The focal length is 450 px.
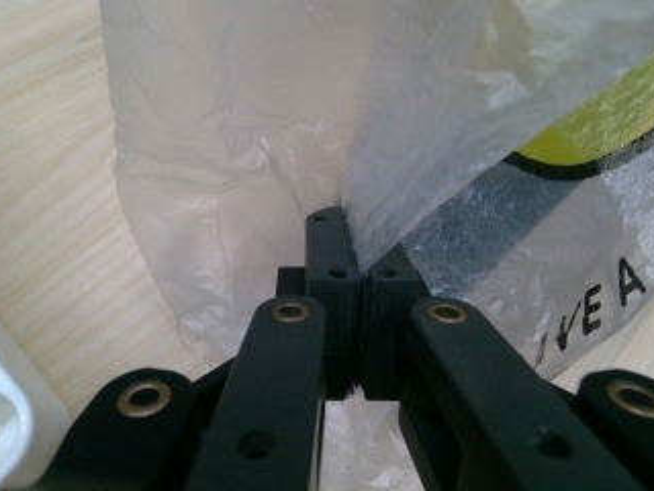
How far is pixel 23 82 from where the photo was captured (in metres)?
0.21

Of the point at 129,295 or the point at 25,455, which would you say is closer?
the point at 25,455

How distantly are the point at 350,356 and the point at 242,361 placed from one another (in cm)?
3.1

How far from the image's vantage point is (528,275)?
0.15m

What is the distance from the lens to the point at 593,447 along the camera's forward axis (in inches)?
1.97

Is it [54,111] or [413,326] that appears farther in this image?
[54,111]

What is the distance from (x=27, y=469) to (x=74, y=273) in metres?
0.11

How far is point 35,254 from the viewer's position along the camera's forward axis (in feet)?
0.58

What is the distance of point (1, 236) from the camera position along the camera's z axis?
0.18m

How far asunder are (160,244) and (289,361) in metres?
0.14

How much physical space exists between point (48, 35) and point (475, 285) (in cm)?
24.8

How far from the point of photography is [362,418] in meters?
0.16

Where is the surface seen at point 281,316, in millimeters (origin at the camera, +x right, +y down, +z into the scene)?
(-8, 12, 76)

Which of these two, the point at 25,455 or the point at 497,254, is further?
the point at 497,254

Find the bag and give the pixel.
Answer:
(238,154)

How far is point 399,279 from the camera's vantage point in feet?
0.28

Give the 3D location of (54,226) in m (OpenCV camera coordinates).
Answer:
(-0.115, -0.008, 0.183)

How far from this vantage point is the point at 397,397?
8.7 centimetres
